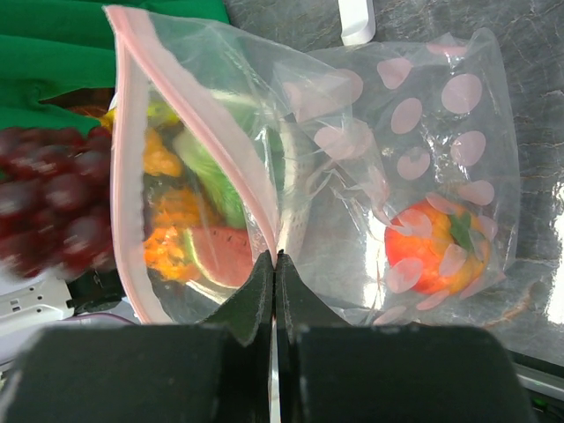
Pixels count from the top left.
Of the spot at pixel <552, 241> and the spot at pixel <54, 319>, the more remote from the camera is the spot at pixel <54, 319>.
Of the two, the spot at pixel <404, 18> and the spot at pixel <97, 83>, the farther is the spot at pixel <97, 83>.
The distance between the lens and the spot at pixel <530, 305> is 30.2 centimeters.
The distance between the lens and the spot at pixel <96, 305> is 54.4 centimeters.
The spot at pixel <526, 372> sits 31.1 centimeters from the camera.
